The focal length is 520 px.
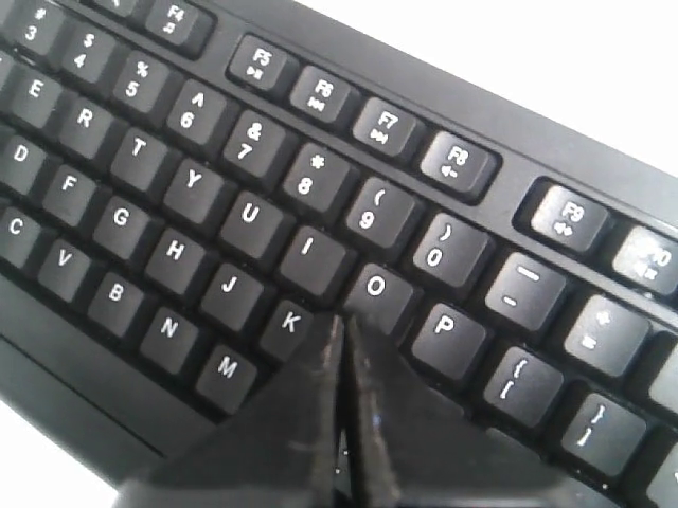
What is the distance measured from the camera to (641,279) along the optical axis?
0.376ft

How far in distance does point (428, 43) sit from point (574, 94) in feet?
0.142

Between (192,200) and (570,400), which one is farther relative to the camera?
(192,200)

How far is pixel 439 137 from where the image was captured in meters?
0.126

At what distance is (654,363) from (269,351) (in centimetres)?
8.9

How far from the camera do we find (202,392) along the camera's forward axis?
5.43 inches

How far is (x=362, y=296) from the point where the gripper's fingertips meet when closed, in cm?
2.0

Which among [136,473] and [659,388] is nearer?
[659,388]

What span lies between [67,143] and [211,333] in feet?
0.226

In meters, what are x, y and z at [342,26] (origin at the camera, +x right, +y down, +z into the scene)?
(0.001, -0.054, 0.137)

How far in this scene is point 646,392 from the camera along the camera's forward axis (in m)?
0.114

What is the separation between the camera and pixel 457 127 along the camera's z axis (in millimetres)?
128

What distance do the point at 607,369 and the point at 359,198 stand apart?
0.068 metres

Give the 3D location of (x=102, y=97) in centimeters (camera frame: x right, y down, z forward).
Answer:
(-6.8, -3.9, 15.1)

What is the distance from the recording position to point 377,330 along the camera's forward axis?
10.5cm

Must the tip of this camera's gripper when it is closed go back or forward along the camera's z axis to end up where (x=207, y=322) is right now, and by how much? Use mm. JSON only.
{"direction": "forward", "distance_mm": 21}

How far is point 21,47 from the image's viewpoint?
156mm

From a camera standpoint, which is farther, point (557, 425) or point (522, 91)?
point (522, 91)

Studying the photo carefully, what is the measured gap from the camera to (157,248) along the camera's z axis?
143 millimetres

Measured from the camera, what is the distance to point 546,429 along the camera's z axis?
0.392 feet

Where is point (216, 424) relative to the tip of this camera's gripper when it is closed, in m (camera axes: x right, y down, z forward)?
(-0.034, 0.017, 0.018)

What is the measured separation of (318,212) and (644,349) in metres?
0.081

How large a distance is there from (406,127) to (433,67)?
18mm

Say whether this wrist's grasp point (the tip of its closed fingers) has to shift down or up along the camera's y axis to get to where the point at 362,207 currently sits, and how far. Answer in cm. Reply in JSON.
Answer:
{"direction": "up", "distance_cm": 4.0}

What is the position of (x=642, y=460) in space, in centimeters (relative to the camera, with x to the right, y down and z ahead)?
(6.6, 5.0, 11.5)
